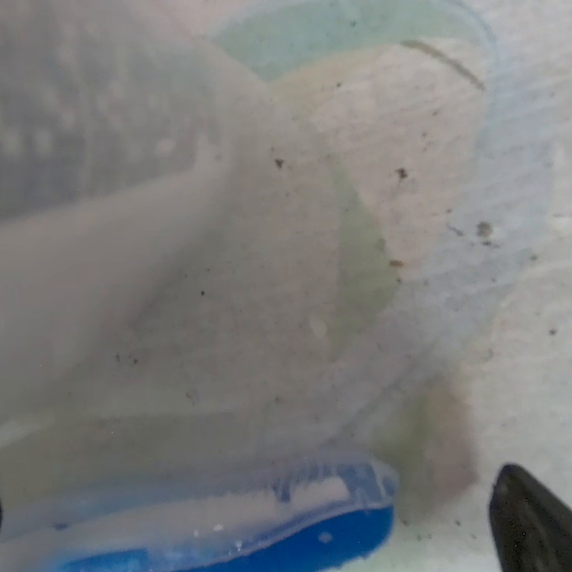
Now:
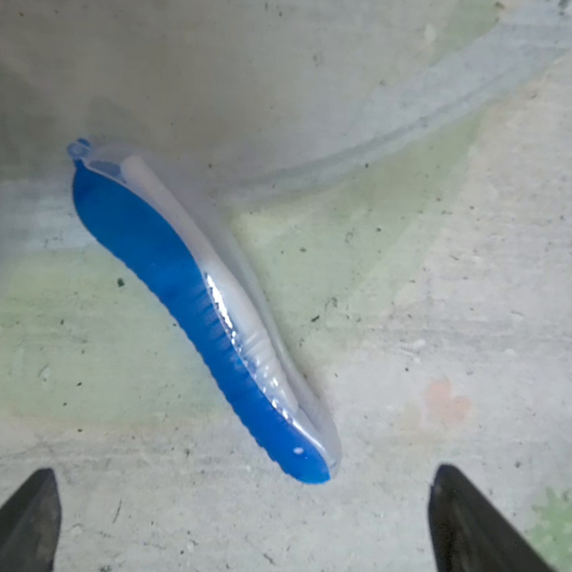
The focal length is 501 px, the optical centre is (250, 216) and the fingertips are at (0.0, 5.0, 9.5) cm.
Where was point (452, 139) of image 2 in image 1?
[396, 441]
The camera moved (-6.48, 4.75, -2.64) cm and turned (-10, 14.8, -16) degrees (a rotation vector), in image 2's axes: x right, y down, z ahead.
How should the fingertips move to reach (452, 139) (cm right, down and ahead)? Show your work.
In image 1: (396, 441)
Lens distortion: small
Without the rotation = (396, 441) rotated by (10, -14.8, 16) degrees = (210, 350)
Parallax in x = 210 - 452 = -242 px
Pixels from centre = 210 - 250 = -40 px
Depth = (focal length · move right - pixels from centre · move ahead) / parallax = (501 · (-6.48) - (-40) · (-2.64)) / (-242) = (-3246.48 - 105.6) / (-242) = -3352.08 / (-242) = 13.9 cm
Right of the camera = (x - centre x) · depth / focal length = (452 - 250) · 13.9 / 501 = 5.6 cm
Down from the camera = (y - centre y) · depth / focal length = (139 - 216) · 13.9 / 501 = -2.1 cm
From the fingertips = (right, down, depth) - fingertips = (5.6, -2.1, 13.9) - (0.0, 5.0, 9.5) = (5.6, -7.1, 4.4) cm
If I closed now, would that point be between the fingertips? no
